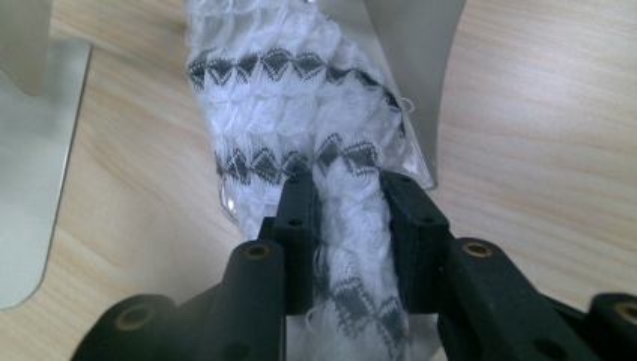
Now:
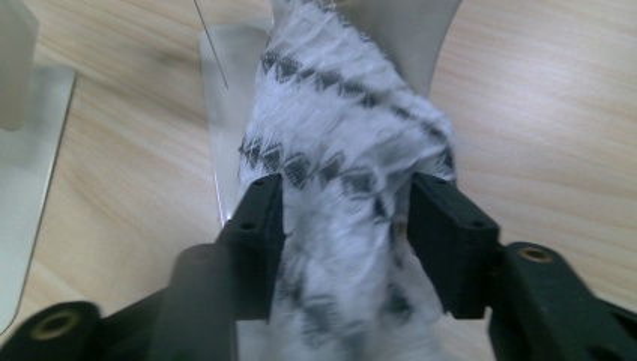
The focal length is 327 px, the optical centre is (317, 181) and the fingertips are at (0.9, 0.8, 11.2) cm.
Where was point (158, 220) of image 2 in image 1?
[177, 187]
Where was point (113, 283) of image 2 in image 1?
[135, 249]
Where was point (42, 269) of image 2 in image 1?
[66, 236]
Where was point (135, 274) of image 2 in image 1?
[157, 240]
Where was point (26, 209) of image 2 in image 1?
[48, 178]
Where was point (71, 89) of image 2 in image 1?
[87, 62]
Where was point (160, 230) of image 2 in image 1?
[179, 197]
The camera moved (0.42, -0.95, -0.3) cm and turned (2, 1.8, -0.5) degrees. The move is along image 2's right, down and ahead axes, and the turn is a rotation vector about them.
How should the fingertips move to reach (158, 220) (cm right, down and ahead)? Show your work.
In image 1: (177, 187)
Lens distortion: small
Corrected for the turn = (177, 187) rotated by (-2, -1.8, 0.5) degrees = (164, 197)
Shift in y = 197 - 220 = -23 px
Pixels from centre = 197 - 181 = 16 px
Depth = (focal length * move down - pixels from centre * move ahead) / shift = (327 * (-0.95) - 16 * (-0.3)) / (-23) = (-310.65 - (-4.8)) / (-23) = -305.85 / (-23) = 13.3 cm
Right of the camera = (x - centre x) * depth / focal length = (158 - 317) * 13.3 / 327 = -6.5 cm
Down from the camera = (y - centre y) * depth / focal length = (220 - 181) * 13.3 / 327 = 1.6 cm
Offset = (right, down, depth) - fingertips = (-6.5, 1.6, 13.3) - (0.9, 0.8, 11.2) = (-7.4, 0.8, 2.1) cm
Between the fingers? no
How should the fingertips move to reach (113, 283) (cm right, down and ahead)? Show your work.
In image 1: (135, 249)
Lens distortion: small
Corrected for the turn = (135, 249) rotated by (-2, -1.8, 0.5) degrees = (119, 261)
Shift in y = 261 - 283 = -22 px
Pixels from centre = 261 - 181 = 80 px
Depth = (focal length * move down - pixels from centre * move ahead) / shift = (327 * (-0.95) - 80 * (-0.3)) / (-22) = (-310.65 - (-24)) / (-22) = -286.65 / (-22) = 13.0 cm
Right of the camera = (x - centre x) * depth / focal length = (113 - 317) * 13.0 / 327 = -8.1 cm
Down from the camera = (y - centre y) * depth / focal length = (283 - 181) * 13.0 / 327 = 4.1 cm
Offset = (right, down, depth) - fingertips = (-8.1, 4.1, 13.0) - (0.9, 0.8, 11.2) = (-9.0, 3.3, 1.8) cm
Between the fingers? no
